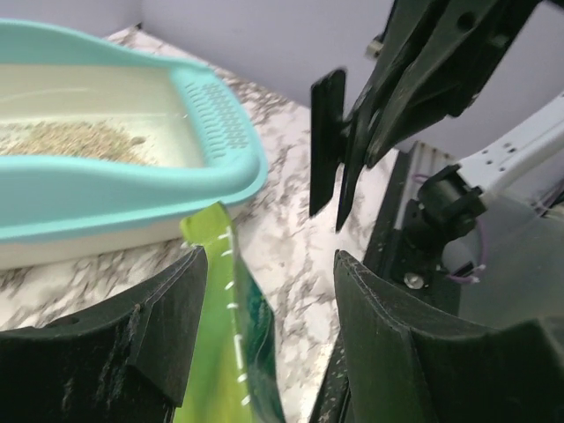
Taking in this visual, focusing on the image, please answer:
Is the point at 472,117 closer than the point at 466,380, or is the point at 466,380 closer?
the point at 466,380

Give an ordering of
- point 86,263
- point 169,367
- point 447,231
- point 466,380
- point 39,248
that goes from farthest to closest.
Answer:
point 447,231, point 86,263, point 39,248, point 169,367, point 466,380

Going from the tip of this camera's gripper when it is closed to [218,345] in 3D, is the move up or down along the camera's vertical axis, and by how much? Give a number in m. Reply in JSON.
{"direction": "down", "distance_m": 0.063}

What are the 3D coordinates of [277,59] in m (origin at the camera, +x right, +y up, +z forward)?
(-0.017, 0.359, 0.789)

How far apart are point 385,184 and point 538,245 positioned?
12.57 inches

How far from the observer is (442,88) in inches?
7.69

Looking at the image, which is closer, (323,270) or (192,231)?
(192,231)

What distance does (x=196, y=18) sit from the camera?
803 millimetres

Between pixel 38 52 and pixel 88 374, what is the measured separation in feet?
1.944

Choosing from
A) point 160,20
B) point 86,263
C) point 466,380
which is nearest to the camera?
point 466,380

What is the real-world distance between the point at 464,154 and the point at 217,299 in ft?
2.354

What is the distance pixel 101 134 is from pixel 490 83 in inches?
28.01

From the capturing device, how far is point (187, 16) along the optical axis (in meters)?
0.810

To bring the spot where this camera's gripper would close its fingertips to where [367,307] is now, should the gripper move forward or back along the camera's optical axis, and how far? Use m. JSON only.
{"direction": "back", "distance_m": 0.059}

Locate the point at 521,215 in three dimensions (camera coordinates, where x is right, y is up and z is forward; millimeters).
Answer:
(496, 1, 715)

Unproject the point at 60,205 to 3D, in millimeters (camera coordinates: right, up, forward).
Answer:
(-224, 10, 342)

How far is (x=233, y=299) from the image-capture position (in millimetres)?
239

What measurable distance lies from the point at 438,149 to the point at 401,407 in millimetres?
811

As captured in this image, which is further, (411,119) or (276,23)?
(276,23)

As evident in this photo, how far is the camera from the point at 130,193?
367 mm

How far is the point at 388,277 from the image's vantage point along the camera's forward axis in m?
0.525

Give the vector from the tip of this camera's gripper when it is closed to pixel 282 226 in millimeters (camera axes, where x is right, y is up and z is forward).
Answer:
(3, 1, 395)

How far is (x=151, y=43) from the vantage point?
0.803 metres

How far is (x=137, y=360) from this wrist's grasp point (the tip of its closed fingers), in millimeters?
76

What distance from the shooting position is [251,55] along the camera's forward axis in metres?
0.806

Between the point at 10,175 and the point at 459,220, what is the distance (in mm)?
523

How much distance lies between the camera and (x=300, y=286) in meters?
0.482
